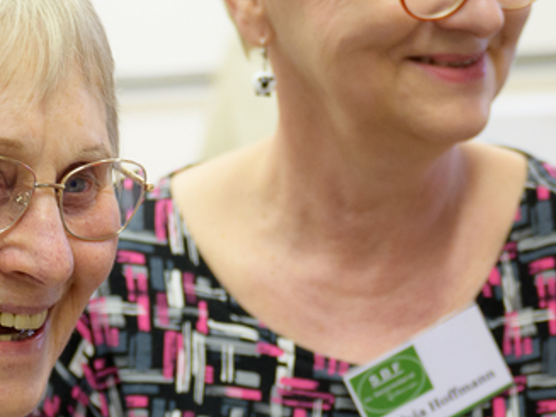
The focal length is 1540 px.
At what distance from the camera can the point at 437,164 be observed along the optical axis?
4.63ft

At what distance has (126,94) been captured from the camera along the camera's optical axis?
17.3 feet

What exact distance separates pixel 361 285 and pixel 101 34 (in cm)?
44

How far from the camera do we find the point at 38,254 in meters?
1.01

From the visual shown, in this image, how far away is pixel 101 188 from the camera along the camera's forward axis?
1.05 meters

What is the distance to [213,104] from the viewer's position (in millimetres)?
2574

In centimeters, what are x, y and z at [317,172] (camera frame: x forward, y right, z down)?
(141, 4, -3)

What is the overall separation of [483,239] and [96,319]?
0.35 meters

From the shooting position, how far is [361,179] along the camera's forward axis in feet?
4.55

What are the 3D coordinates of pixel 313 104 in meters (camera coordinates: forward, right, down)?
(1.39, 0.03, -0.09)

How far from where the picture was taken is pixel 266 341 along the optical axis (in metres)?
1.36

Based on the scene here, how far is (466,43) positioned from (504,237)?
7.6 inches

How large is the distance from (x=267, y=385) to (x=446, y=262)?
199mm

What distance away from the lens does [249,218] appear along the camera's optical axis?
1.44 metres

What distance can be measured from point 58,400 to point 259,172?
0.93 ft

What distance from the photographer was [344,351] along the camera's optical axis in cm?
136

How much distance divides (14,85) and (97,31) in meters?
0.09

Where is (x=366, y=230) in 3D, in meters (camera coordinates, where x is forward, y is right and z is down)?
(1.41, 0.08, 0.02)
